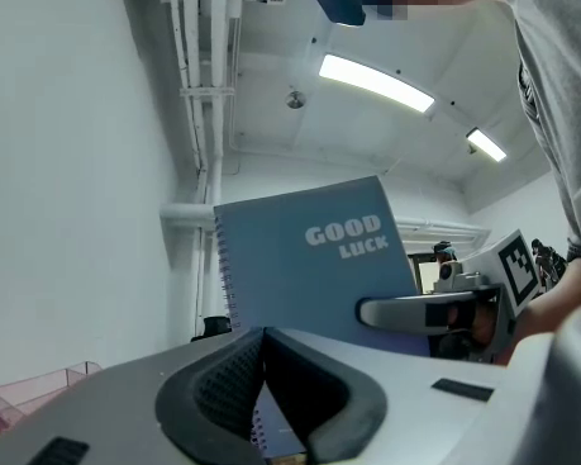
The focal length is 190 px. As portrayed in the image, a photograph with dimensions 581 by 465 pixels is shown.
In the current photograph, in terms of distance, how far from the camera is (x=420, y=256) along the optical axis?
9.666ft

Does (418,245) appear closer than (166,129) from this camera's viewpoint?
No

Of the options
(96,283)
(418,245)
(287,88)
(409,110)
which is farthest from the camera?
(418,245)

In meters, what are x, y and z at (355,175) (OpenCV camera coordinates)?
(0.875, -0.756, 2.498)

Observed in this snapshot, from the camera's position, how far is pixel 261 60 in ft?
4.326

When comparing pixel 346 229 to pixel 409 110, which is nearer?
pixel 346 229

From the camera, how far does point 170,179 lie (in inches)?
58.10

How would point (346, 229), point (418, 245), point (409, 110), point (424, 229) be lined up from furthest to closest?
point (418, 245) > point (424, 229) > point (409, 110) > point (346, 229)

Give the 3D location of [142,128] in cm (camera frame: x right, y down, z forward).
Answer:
(-90.0, -66.5, 88.5)

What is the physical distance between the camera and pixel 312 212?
0.652 ft

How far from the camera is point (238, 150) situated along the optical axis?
2.071 metres

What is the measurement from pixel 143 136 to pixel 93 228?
0.708 meters

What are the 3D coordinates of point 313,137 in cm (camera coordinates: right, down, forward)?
(30.8, -118.2, 226.6)

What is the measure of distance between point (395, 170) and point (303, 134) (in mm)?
1622

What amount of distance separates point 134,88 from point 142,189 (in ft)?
2.088

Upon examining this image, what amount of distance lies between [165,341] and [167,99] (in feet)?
7.065

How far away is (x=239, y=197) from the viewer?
1906mm

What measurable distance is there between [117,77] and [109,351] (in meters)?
1.417

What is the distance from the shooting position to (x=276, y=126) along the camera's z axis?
2.042 metres

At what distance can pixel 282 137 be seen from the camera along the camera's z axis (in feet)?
7.223

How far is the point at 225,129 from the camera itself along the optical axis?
1.807 meters

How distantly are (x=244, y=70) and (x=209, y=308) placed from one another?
7.147 ft

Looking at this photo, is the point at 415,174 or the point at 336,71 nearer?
the point at 336,71
